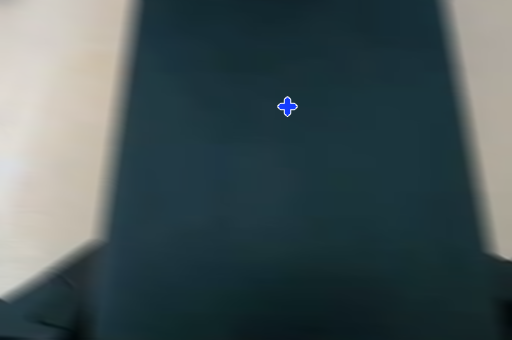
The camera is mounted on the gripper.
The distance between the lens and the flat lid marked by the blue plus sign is 0.07 m.
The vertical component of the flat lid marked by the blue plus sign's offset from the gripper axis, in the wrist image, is 0.04 m up.
